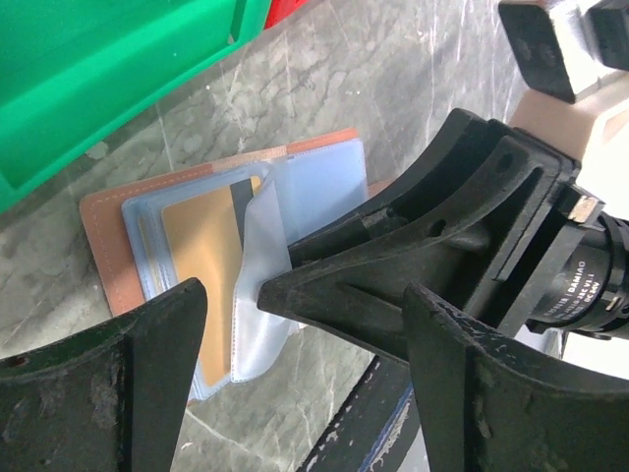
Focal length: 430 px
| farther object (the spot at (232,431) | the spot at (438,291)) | the spot at (232,431) |
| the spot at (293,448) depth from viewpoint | 262 millimetres |
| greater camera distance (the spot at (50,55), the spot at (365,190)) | the spot at (365,190) |
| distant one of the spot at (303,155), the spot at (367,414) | the spot at (367,414) |
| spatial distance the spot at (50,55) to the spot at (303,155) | 132 millimetres |
